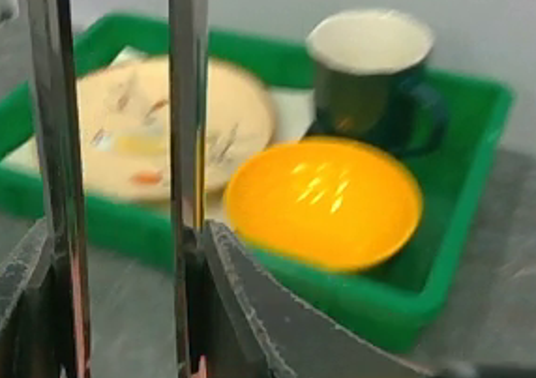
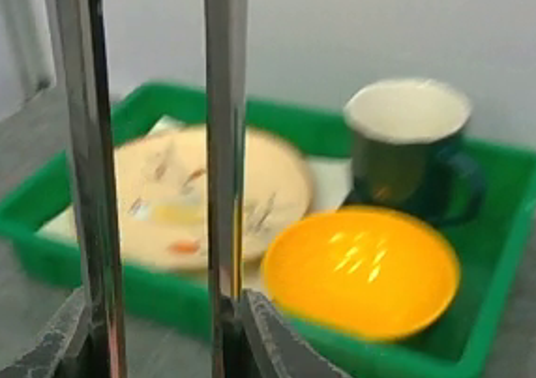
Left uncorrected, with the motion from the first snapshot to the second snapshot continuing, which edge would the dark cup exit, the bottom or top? Bottom.
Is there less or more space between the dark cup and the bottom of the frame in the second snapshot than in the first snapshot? Less.
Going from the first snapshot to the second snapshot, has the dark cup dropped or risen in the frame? Dropped.
